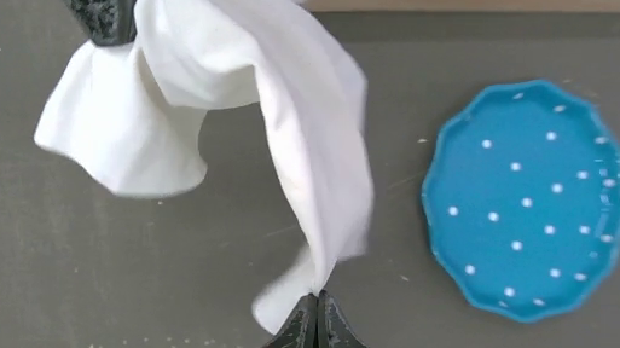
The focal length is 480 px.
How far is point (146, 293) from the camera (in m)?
0.338
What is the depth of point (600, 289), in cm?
43.7
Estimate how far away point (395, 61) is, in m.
0.380
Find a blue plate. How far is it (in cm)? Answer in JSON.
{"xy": [527, 199], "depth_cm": 40.4}
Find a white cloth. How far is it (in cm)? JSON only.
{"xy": [226, 40], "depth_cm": 12.2}
